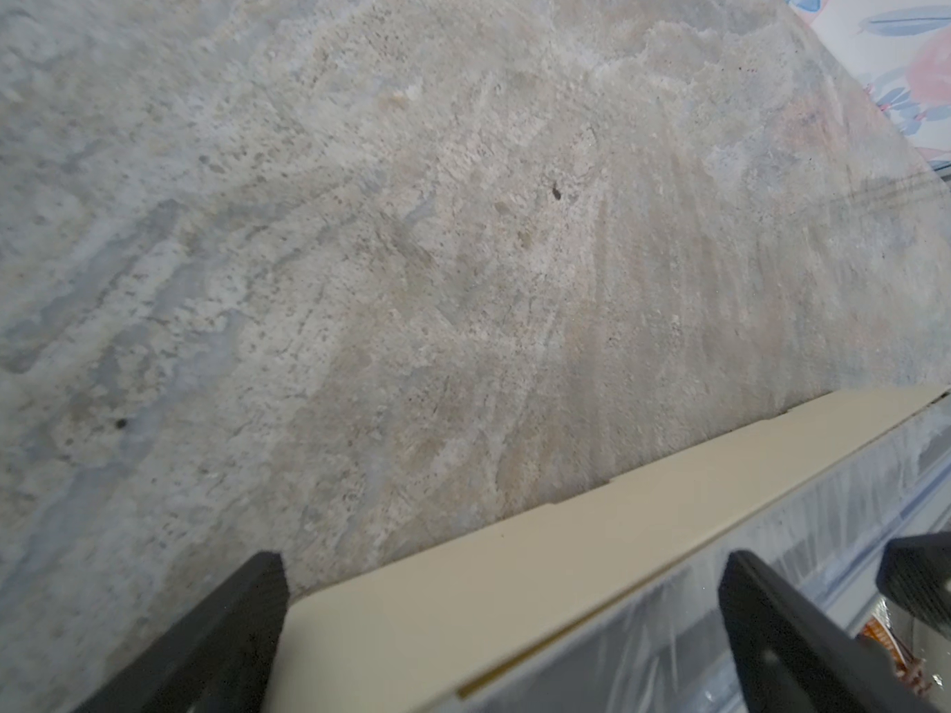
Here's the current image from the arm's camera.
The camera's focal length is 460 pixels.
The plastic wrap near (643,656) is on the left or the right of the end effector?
right

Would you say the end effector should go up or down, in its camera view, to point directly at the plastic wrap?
down

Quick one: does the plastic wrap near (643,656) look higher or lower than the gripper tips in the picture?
lower

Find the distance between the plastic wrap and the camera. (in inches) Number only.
3.7

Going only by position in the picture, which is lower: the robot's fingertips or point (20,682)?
point (20,682)

